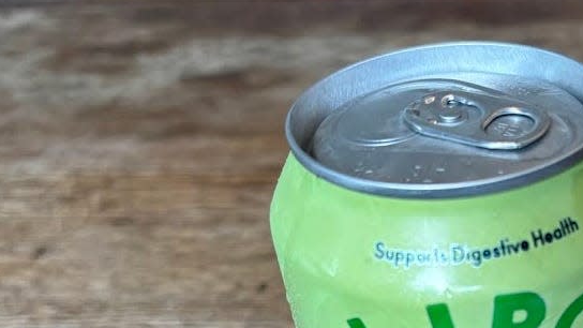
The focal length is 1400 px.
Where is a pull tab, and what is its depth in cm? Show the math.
Location: (477, 119)
Edges: (404, 110), (550, 125)
Apparent span = √((550 − 404)² + (125 − 110)²) = 147 px
True span ≈ 2.5 cm
Distance = focal length × true span ÷ apparent span = 1400 × 2.5 ÷ 147 = 23.8 cm
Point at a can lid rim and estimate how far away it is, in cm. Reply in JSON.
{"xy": [439, 63], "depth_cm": 25.7}
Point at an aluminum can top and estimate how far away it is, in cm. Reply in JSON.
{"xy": [449, 119], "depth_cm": 23.9}
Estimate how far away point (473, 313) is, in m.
0.225
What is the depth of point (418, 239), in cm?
22.4
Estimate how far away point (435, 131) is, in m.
0.237
